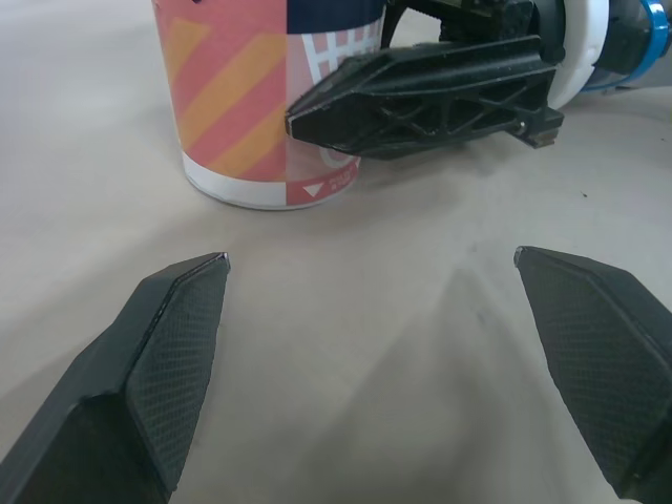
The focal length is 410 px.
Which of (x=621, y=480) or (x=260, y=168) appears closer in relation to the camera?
(x=621, y=480)

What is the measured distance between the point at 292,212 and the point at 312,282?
0.109 feet

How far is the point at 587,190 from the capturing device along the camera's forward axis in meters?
0.168

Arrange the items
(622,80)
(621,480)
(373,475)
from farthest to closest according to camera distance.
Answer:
1. (622,80)
2. (373,475)
3. (621,480)

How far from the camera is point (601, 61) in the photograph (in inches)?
6.02

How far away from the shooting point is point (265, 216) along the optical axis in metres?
0.142

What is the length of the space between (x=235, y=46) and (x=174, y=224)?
5.9 cm

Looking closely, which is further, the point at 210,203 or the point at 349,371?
the point at 210,203

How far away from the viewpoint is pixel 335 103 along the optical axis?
0.111m

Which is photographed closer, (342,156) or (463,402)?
(463,402)

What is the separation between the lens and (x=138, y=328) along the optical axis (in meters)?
0.064

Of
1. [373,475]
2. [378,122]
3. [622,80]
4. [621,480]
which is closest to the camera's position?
[621,480]

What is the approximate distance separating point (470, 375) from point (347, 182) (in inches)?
3.18

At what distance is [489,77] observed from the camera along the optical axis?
0.374 ft

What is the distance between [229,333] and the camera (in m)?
0.108

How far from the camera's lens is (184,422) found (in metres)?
0.071

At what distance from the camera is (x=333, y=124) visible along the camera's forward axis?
11.5 cm

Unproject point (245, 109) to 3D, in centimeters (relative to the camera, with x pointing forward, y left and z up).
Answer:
(11.9, 2.6, 4.1)

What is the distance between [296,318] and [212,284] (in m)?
0.030

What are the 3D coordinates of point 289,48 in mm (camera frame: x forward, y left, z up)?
(108, 12, 53)

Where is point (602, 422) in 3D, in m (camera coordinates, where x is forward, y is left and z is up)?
(0.069, -0.045, -0.029)

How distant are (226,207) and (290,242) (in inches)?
1.10
